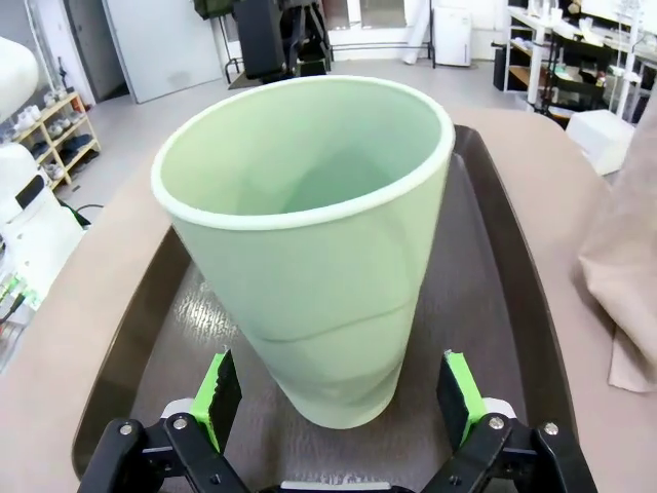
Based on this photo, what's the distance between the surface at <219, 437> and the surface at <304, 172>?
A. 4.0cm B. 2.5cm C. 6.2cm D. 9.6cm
D.
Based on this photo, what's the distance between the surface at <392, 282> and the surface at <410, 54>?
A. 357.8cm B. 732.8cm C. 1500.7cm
A.
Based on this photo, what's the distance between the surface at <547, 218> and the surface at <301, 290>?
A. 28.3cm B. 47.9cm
A.
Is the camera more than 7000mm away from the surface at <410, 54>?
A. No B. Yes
A.
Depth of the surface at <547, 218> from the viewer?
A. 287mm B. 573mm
A.
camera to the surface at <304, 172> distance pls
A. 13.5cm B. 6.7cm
A.
